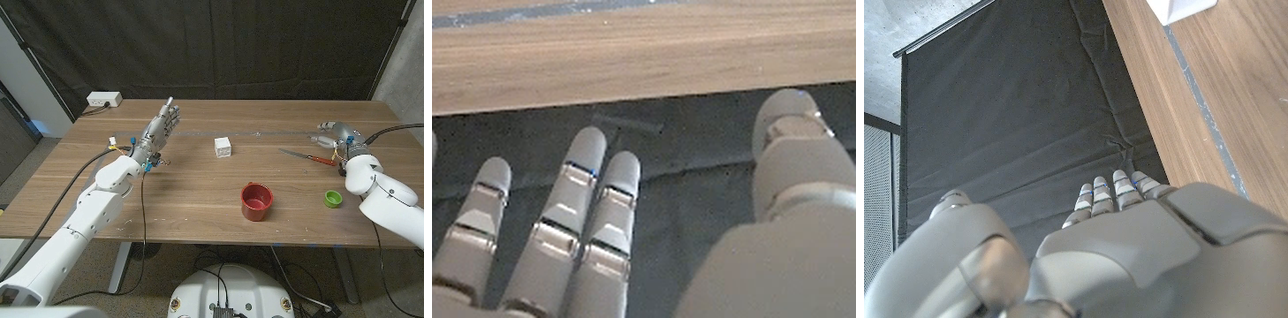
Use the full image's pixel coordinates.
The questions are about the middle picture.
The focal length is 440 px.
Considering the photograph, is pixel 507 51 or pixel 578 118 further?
pixel 578 118

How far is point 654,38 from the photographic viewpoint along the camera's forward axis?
15.59 inches

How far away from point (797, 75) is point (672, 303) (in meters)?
0.30

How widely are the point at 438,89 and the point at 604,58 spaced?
18.9 cm

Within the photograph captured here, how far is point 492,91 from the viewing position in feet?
1.60

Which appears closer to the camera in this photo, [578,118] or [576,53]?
[576,53]

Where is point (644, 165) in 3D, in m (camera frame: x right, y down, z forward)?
(-0.003, 0.010, 0.584)

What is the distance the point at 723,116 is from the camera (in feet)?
1.96

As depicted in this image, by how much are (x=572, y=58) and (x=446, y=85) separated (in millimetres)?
147

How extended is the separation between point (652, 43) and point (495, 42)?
13.9cm

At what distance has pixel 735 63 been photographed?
1.611 ft

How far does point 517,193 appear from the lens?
0.57 metres

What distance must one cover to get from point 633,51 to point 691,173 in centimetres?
21.1

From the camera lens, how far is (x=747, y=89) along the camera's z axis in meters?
0.60

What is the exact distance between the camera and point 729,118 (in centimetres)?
59.7

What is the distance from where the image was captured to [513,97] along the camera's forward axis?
1.675ft

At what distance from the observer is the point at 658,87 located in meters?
0.54

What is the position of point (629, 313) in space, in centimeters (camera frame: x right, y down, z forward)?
(-2.2, 18.8, 56.4)

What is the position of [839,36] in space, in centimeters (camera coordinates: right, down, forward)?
(17.3, -10.1, 44.8)

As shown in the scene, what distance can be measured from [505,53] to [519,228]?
0.830ft
